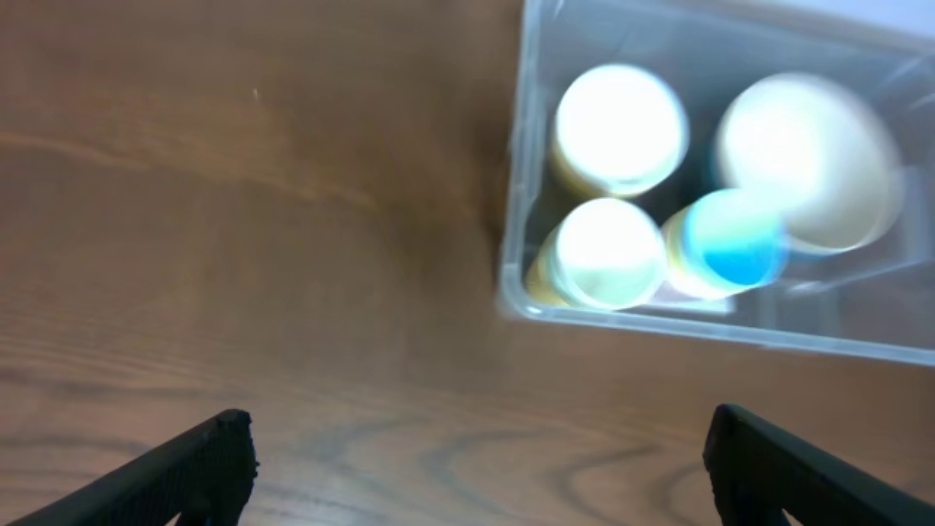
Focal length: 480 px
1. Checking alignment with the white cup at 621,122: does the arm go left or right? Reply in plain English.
To bring the tool in line with the white cup at 621,122, nudge it right.
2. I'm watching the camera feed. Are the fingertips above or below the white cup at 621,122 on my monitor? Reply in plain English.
The fingertips appear below the white cup at 621,122 in the image.
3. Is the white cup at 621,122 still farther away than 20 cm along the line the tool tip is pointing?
yes
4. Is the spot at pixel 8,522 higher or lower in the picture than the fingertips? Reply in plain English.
The spot at pixel 8,522 is lower in the picture.
